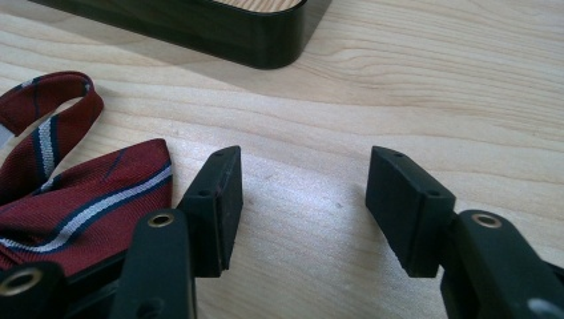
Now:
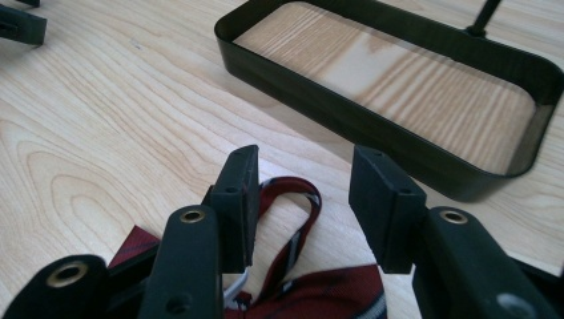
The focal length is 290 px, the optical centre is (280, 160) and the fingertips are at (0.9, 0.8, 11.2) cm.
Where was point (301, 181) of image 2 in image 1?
[71, 74]
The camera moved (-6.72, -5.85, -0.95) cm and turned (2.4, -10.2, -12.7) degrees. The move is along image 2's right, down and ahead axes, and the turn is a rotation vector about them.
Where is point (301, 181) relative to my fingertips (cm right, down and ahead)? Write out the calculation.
Match in image 1: (71, 74)
Lens distortion: small
With the camera's turn undone = (71, 74) rotated by (-2.4, 10.2, 12.7) degrees = (162, 61)
Shift in x = 162 - 301 = -139 px
Pixels from centre = 162 - 280 = -118 px
Depth = (focal length * move right - pixels from centre * move ahead) / shift = (290 * (-6.72) - (-118) * (-0.95)) / (-139) = (-1948.8 - 112.1) / (-139) = -2060.9 / (-139) = 14.8 cm
Right of the camera = (x - centre x) * depth / focal length = (301 - 280) * 14.8 / 290 = 1.1 cm
Down from the camera = (y - centre y) * depth / focal length = (181 - 160) * 14.8 / 290 = 1.1 cm
Offset = (right, down, depth) - fingertips = (1.1, 1.1, 14.8) - (0.9, 0.8, 11.2) = (0.2, 0.3, 3.6) cm
Between the fingers? no
